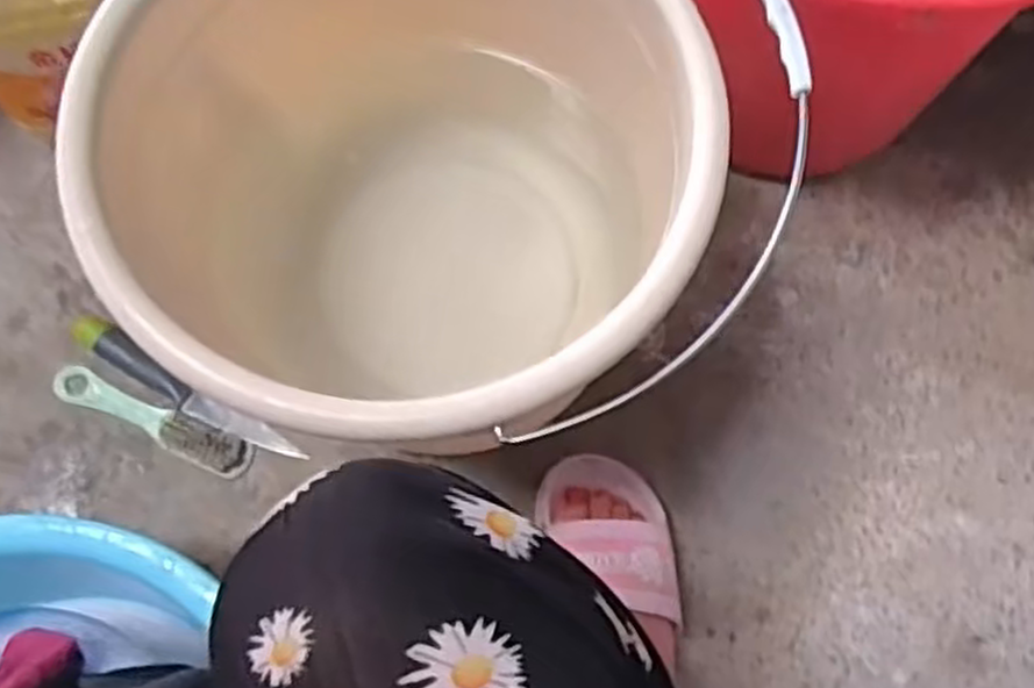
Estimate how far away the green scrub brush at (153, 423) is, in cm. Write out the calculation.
Edge pixels: (54, 376), (249, 468)
True size across the view ≈ 16.1 cm
Size in pixels = √((249 - 54)² + (468 - 376)²) = 216 px
Focal length ≈ 930 px
Distance from the camera = focal length × true size / size in pixels = 930 × 16.1 / 216 = 69.3 cm
